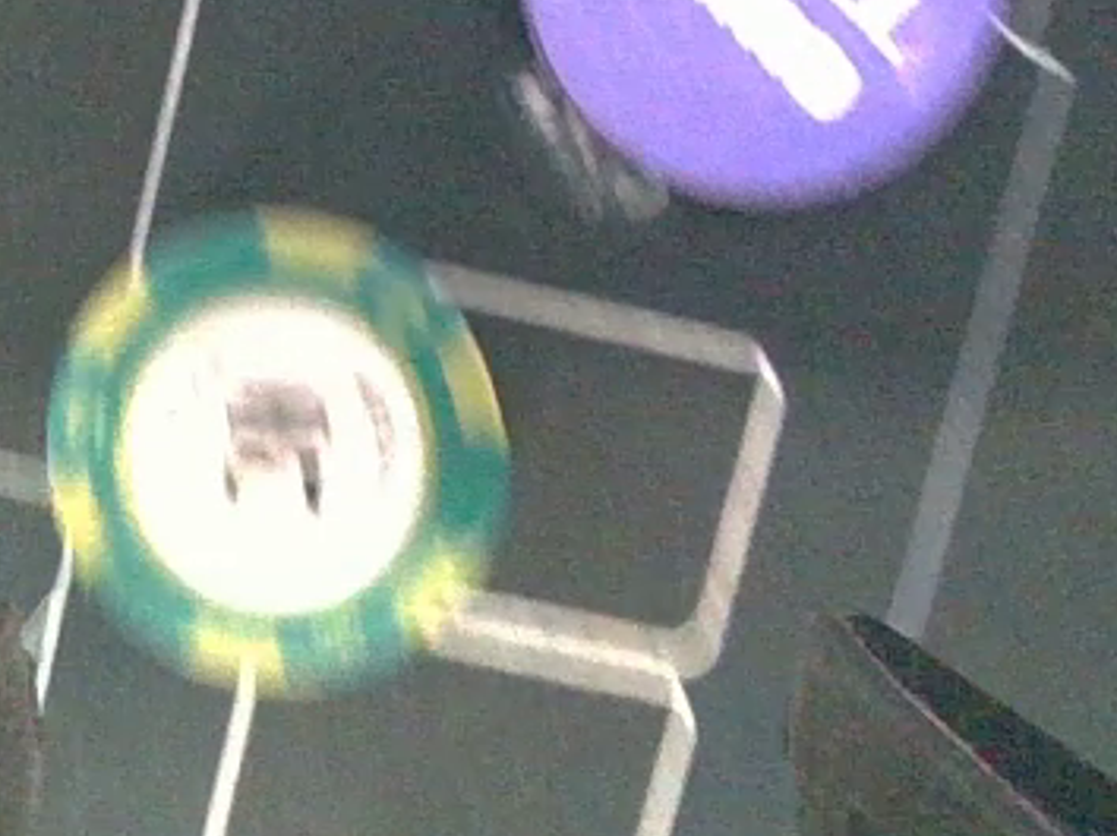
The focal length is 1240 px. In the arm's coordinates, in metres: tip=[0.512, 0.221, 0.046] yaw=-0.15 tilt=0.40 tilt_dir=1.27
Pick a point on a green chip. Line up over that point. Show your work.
Green chip: pixel (276, 421)
Where the gripper would land: (404, 622)
Offset right in the picture ~ -0.011 m
Offset up in the picture ~ 0.018 m
Picture right, in the arm's axes = (cos(yaw), sin(yaw)) = (cos(-0.15), sin(-0.15)) = (0.989, -0.149)
Picture up, in the arm's axes = (-sin(yaw), cos(yaw)) = (0.149, 0.989)
Move = offset right * picture right + offset up * picture up = -0.011 * (0.989, -0.149) + 0.018 * (0.149, 0.989) = (-0.008, 0.019) m
Target = tip + move = (0.512, 0.221) + (-0.008, 0.019) = (0.504, 0.240) m
Distance to move = sqrt((-0.008)**2 + 0.019**2) = 0.021 m
Lined up before moving (within 0.02 m)? 0.021 >= 0.02, so no
